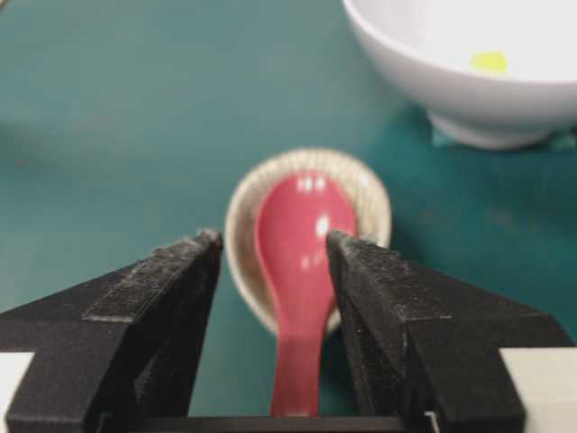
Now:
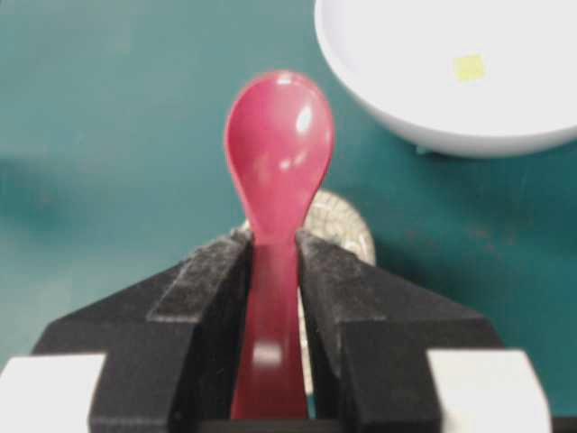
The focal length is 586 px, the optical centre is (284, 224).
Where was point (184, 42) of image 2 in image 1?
[197, 36]
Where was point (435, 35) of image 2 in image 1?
[456, 35]
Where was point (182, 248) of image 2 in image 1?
[175, 216]
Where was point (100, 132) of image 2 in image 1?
[100, 105]
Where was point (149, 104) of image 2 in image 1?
[154, 84]
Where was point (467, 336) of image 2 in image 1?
on the gripper
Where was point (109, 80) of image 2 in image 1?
[116, 62]
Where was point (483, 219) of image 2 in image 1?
[505, 206]
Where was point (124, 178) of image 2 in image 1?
[120, 147]
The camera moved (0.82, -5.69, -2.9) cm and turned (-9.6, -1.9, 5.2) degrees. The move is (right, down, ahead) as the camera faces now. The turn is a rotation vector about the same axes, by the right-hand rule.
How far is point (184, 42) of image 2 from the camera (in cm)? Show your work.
Same point in image 1: (197, 36)
Lens distortion: small
With the camera's turn undone = (197, 36) rotated by (9.6, 1.9, -5.2) degrees = (189, -69)
Parallax in y = -69 - 42 = -111 px
Pixels from centre = -69 - 224 = -293 px
Depth = (focal length · move down - pixels from centre · move ahead) / parallax = (586 · (-5.69) - (-293) · (-2.9)) / (-111) = (-3334.34 - 849.7) / (-111) = -4184.04 / (-111) = 37.7 cm
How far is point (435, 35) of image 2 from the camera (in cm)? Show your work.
Same point in image 1: (456, 35)
Lens distortion: small
With the camera's turn undone = (456, 35) rotated by (9.6, 1.9, -5.2) degrees = (467, -101)
Parallax in y = -101 - 35 = -136 px
Pixels from centre = -101 - 224 = -325 px
Depth = (focal length · move down - pixels from centre · move ahead) / parallax = (586 · (-5.69) - (-325) · (-2.9)) / (-136) = (-3334.34 - 942.5) / (-136) = -4276.84 / (-136) = 31.4 cm
